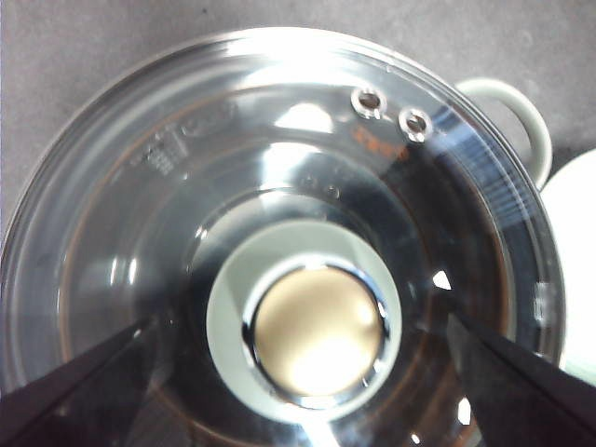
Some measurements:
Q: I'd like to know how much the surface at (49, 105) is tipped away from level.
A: Approximately 0 deg.
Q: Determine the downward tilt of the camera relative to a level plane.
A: Approximately 83 deg.
